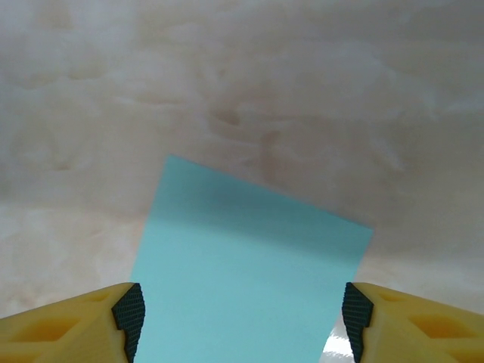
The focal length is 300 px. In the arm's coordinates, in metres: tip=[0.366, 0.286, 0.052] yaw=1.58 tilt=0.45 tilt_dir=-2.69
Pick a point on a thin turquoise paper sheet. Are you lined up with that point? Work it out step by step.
Thin turquoise paper sheet: pixel (244, 268)
Going straight down, the gripper lands at: (261, 259)
Gap right in the image ≈ -0.008 m
Gap up in the image ≈ -0.005 m
Image right, in the arm's axes = (cos(yaw), sin(yaw)) = (cos(1.58), sin(1.58)) = (-0.009, 1.000)
Image up, in the arm's axes = (-sin(yaw), cos(yaw)) = (-1.000, -0.009)
Move = gap right × image right + gap up × image up = -0.008 × (-0.009, 1.000) + (-0.005) × (-1.000, -0.009) = (0.005, -0.008) m
Target = tip + move = (0.366, 0.286) + (0.005, -0.008) = (0.371, 0.278) m
Distance to move = √(0.005² + (-0.008)²) = 0.009 m
Lined up (within 0.02 m)? 0.009 < 0.02, so yes
